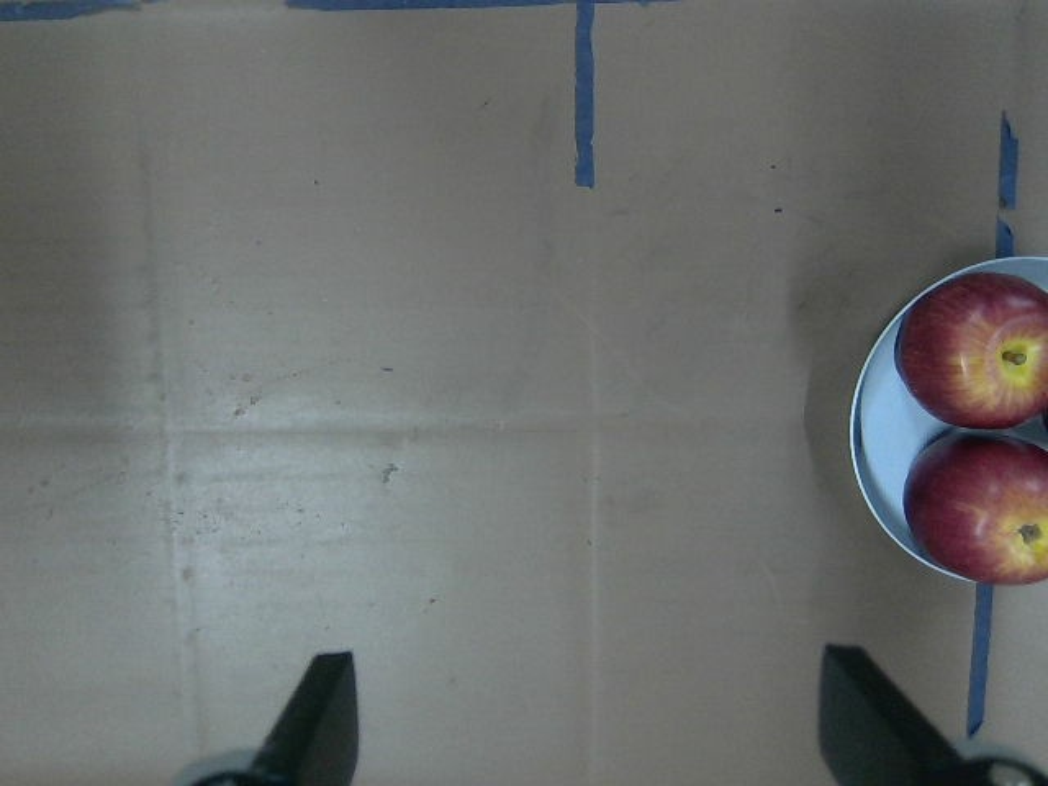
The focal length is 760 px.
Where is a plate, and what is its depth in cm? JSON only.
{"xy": [893, 426], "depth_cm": 42.9}
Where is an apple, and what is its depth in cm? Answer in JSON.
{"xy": [973, 334], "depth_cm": 36.3}
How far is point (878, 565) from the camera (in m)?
0.446
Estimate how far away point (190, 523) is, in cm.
45.4
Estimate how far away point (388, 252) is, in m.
0.434
